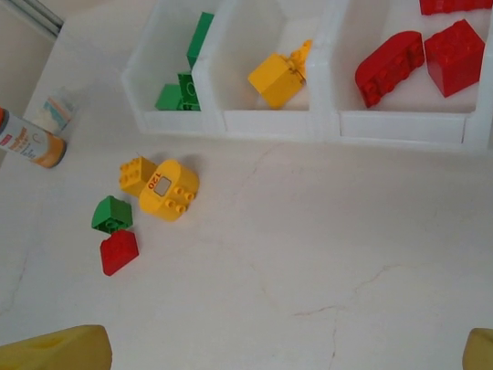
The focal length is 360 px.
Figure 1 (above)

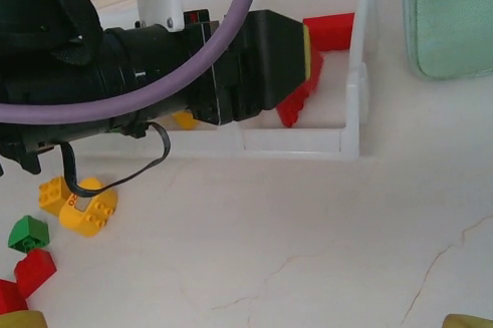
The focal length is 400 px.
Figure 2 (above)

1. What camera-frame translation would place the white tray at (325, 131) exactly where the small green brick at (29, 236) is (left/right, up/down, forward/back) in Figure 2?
left 31.1 cm, down 10.2 cm, forward 10.9 cm
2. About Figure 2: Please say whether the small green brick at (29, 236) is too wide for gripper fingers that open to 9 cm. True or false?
false
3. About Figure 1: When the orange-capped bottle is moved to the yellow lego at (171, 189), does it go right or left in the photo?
right
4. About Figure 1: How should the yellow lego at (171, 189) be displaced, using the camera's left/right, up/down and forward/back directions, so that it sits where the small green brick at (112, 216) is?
left 7.5 cm, down 2.7 cm, forward 3.2 cm
